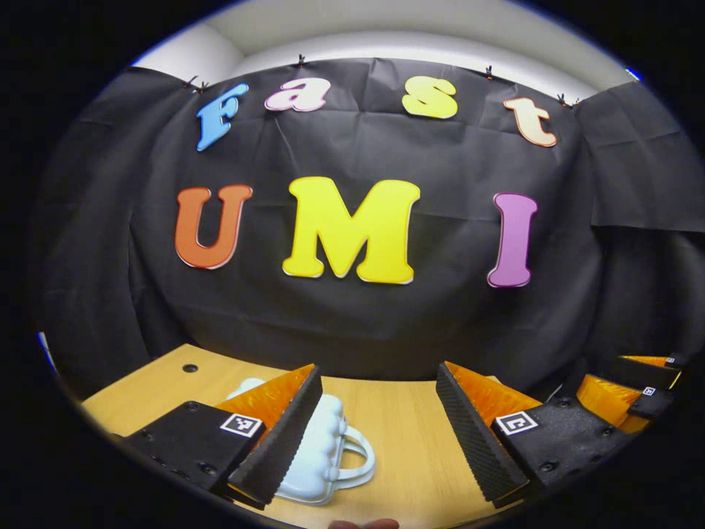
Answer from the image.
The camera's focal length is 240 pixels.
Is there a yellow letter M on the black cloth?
Yes, a big yellow M is on the black cloth.
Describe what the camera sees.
A fisheye view shows a wooden table in front of a black cloth backdrop decorated with colourful letters. A pale blue object with a bumpy surface and loop handles sits on the table. Black and orange gripper fingers with small square markers reach in from the bottom of the view.
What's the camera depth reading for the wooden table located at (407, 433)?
0.368 m
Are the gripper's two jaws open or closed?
Open, with nothing held
